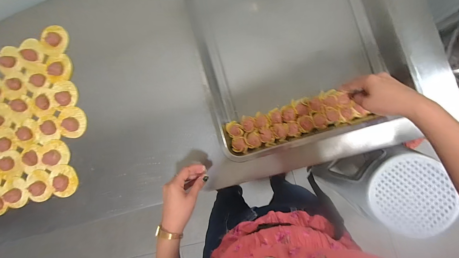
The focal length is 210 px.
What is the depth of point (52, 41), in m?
0.564
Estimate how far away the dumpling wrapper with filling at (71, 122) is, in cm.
56.8
